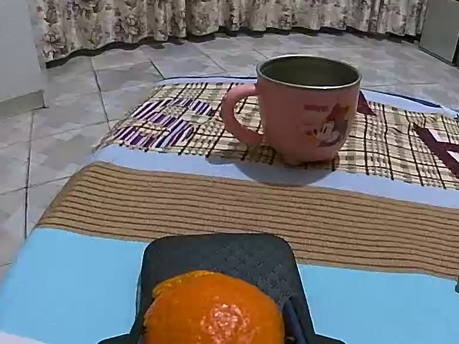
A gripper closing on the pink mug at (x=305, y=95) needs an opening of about 8cm.
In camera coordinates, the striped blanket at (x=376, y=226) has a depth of 24cm.
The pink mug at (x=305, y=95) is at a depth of 24cm.
